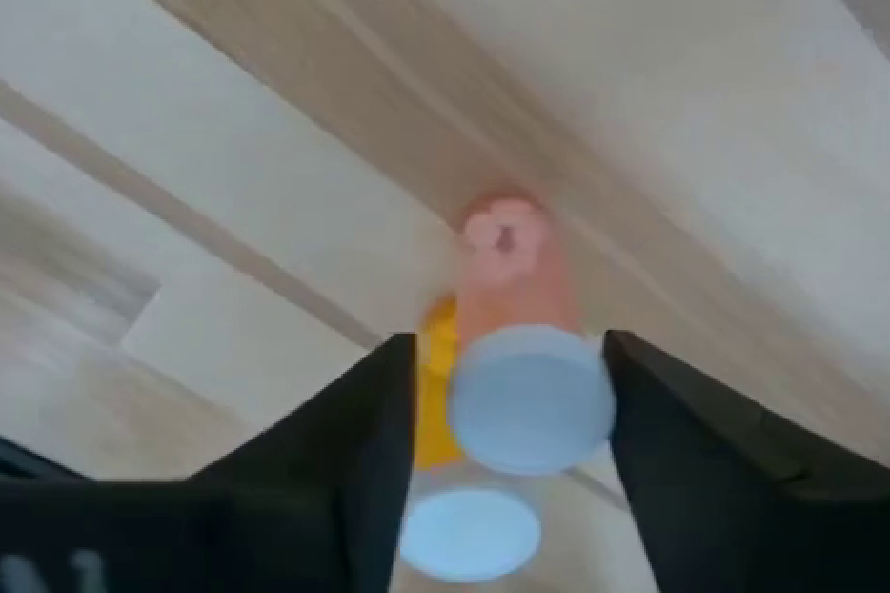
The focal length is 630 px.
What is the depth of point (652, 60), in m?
0.141
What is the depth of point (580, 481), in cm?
21.4
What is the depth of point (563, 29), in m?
0.138
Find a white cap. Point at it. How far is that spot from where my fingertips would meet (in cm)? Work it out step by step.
Where the fingertips would meet: at (513, 359), depth ≈ 10.9 cm
White cap: at (532, 395), depth ≈ 9.7 cm
Forward = object depth - fingertip depth = 9.7 - 10.9 = -1.2 cm
Right of the fingertips ≈ 0.2 cm
Down from the fingertips ≈ 0.4 cm
Total distance = sqrt(forward^2 + right^2 + down^2) = sqrt((-1.2)^2 + 0.2^2 + 0.4^2) = 1.3 cm
